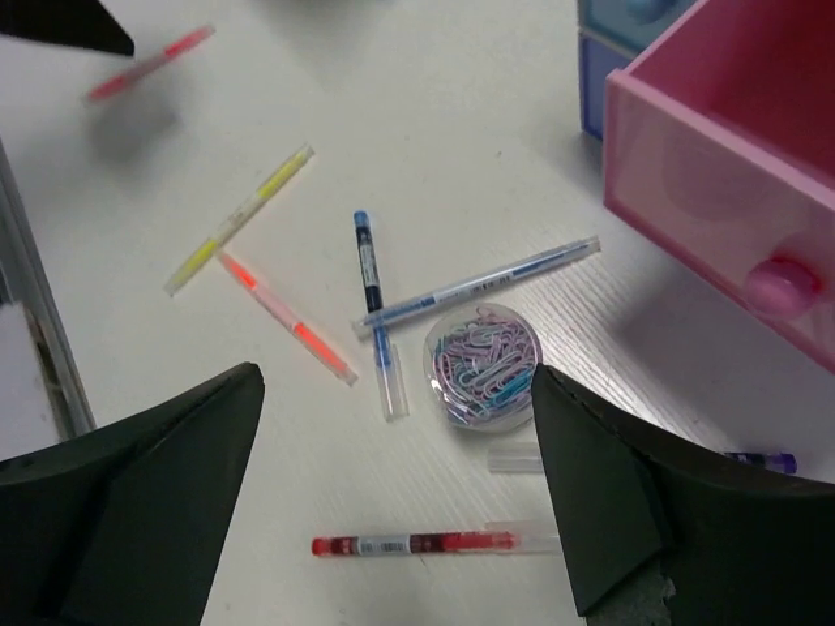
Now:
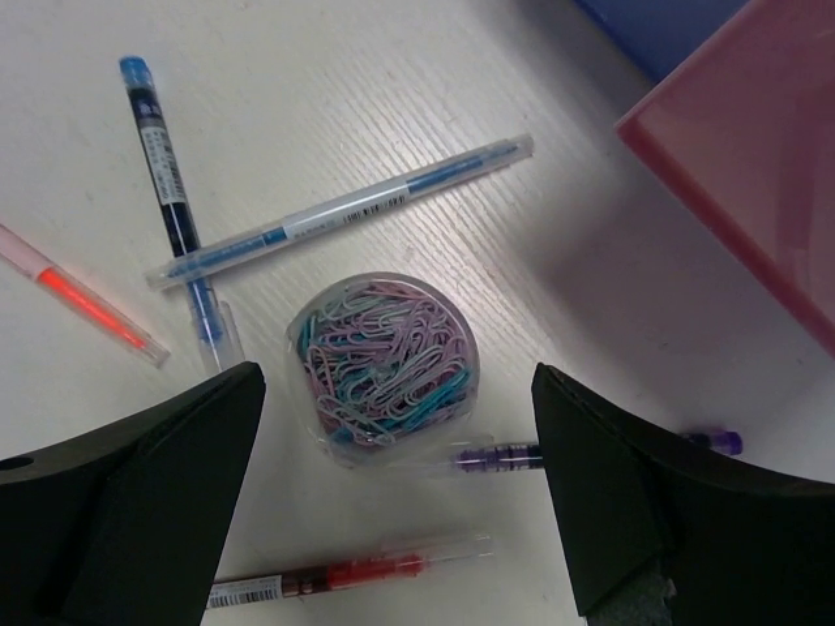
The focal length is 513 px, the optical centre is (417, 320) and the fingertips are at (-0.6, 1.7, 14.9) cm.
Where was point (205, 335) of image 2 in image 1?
[380, 363]
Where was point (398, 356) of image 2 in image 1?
[493, 358]
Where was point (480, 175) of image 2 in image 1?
[563, 264]
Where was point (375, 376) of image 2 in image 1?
[478, 370]
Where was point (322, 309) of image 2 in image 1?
[449, 332]
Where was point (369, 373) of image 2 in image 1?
[474, 368]
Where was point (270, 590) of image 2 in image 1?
[402, 543]
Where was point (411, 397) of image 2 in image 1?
[500, 383]
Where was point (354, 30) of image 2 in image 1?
[485, 187]
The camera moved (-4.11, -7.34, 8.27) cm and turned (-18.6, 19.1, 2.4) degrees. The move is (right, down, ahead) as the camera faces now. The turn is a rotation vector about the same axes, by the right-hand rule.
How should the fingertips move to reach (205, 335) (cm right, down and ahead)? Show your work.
Same point in image 1: (380, 363)
Lens distortion: small
Without the rotation = (380, 363) rotated by (18.6, -19.1, -2.4) degrees = (190, 194)
Parallax in y = 194 − 335 = -141 px
Pixels from centre = 194 − 320 = -126 px
Depth = (focal length × move down − pixels from centre × move ahead) ÷ parallax = (513 × (-7.34) − (-126) × 8.27) ÷ (-141) = (-3765.42 − (-1042.02)) ÷ (-141) = -2723.4 ÷ (-141) = 19.3 cm
Right of the camera = (x − centre x) × depth ÷ focal length = (205 − 417) × 19.3 ÷ 513 = -8.0 cm
Down from the camera = (y − centre y) × depth ÷ focal length = (335 − 320) × 19.3 ÷ 513 = 0.6 cm
Offset = (right, down, depth) − fingertips = (-8.0, 0.6, 19.3) − (-0.6, 1.7, 14.9) = (-7.4, -1.1, 4.4) cm
Between the fingers? no
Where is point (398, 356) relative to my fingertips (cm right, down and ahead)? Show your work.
Same point in image 1: (493, 358)
Lens distortion: small
Without the rotation = (493, 358) rotated by (18.6, -19.1, -2.4) degrees = (316, 187)
Parallax in y = 187 − 356 = -169 px
Pixels from centre = 187 − 320 = -133 px
Depth = (focal length × move down − pixels from centre × move ahead) ÷ parallax = (513 × (-7.34) − (-133) × 8.27) ÷ (-169) = (-3765.42 − (-1099.91)) ÷ (-169) = -2665.51 ÷ (-169) = 15.8 cm
Right of the camera = (x − centre x) × depth ÷ focal length = (398 − 417) × 15.8 ÷ 513 = -0.6 cm
Down from the camera = (y − centre y) × depth ÷ focal length = (356 − 320) × 15.8 ÷ 513 = 1.1 cm
Offset = (right, down, depth) − fingertips = (-0.6, 1.1, 15.8) − (-0.6, 1.7, 14.9) = (0.0, -0.6, 0.9) cm
Between the fingers? maybe
